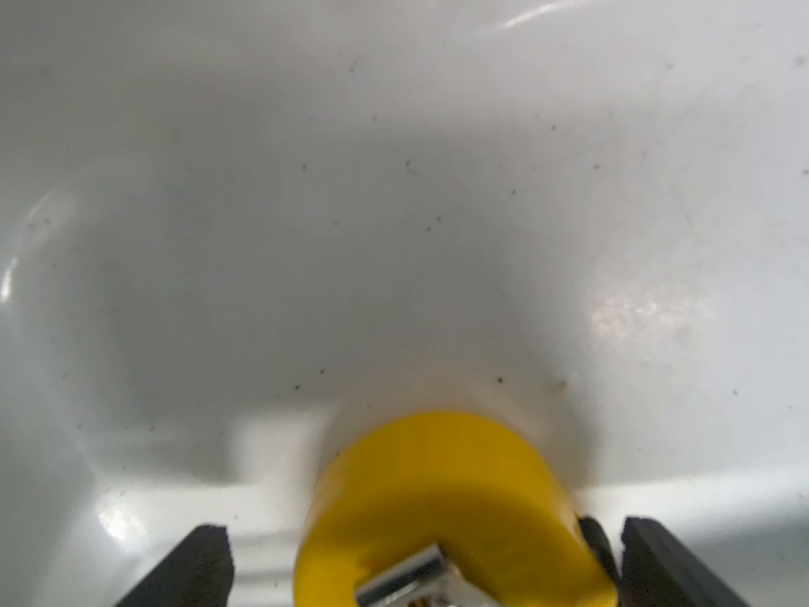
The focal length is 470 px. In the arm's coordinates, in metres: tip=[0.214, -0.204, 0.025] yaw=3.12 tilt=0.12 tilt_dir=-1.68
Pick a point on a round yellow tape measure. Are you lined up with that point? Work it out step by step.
Round yellow tape measure: at (446, 555)
Spot straight below the gripper: (423, 529)
Offset right in the picture ≈ 0.004 m
Offset up in the picture ≈ 0.005 m (as if seen from straight overhead; perspective puts the point's pixel below the landing spot)
Picture right, in the arm's axes = (cos(yaw), sin(yaw)) = (cos(3.12), sin(3.12)) = (-1.000, 0.022)
Picture up, in the arm's axes = (-sin(yaw), cos(yaw)) = (-0.022, -1.000)
Move = offset right · picture right + offset up · picture up = 0.004 · (-1.000, 0.022) + 0.005 · (-0.022, -1.000) = (-0.004, -0.005) m
New position = tip + move = (0.214, -0.204) + (-0.004, -0.005) = (0.210, -0.209) m
Length of the move = √((-0.004)² + (-0.005)²) = 0.006 m
Lined up (within 0.02 m)? 0.006 < 0.02, so yes
